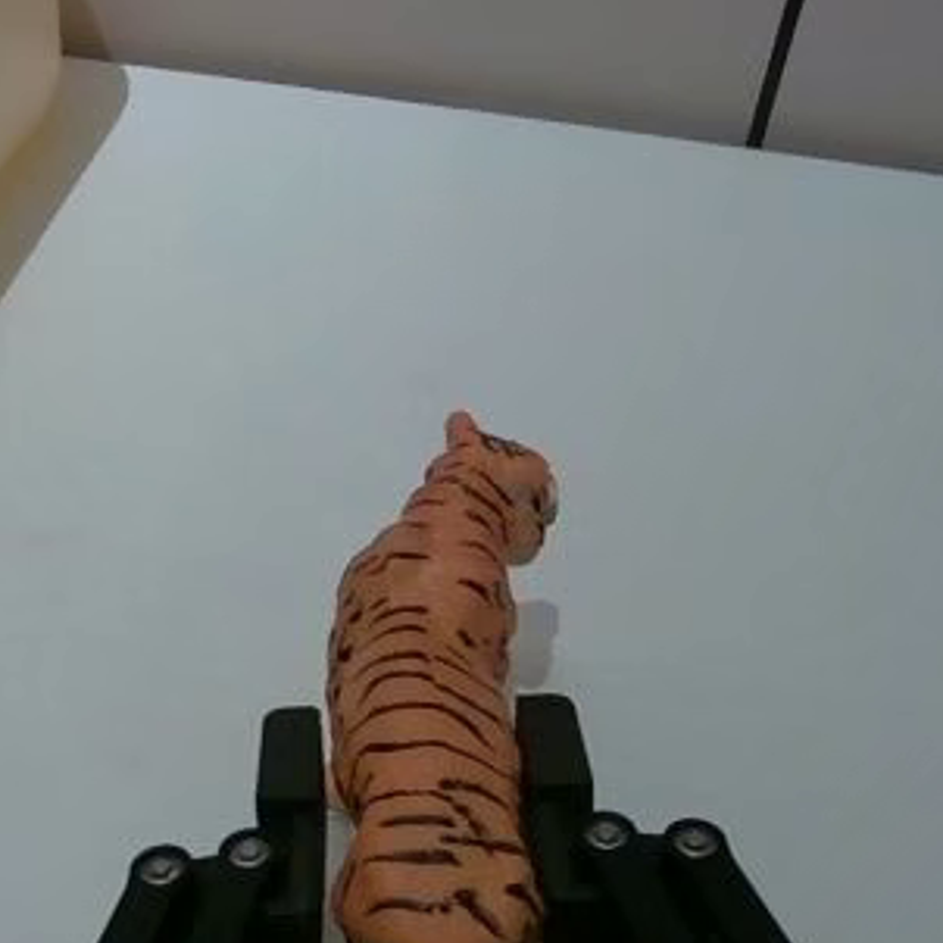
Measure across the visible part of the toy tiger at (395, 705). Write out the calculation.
Actual size ≈ 2.5 cm
Endpoints: (325, 703), (512, 710)
Apparent size = √((512 − 325)² + (710 − 703)²) = 187 px
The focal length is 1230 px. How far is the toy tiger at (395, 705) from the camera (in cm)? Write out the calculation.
Distance from the camera = focal length × actual size ÷ apparent size = 1230 × 2.5 ÷ 187 = 16.4 cm
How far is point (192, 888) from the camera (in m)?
0.146
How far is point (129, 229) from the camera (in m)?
0.311
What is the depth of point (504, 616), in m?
0.172
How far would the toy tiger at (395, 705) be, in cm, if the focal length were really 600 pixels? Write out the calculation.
Distance from the camera = focal length × actual size ÷ apparent size = 600 × 2.5 ÷ 187 = 8.0 cm
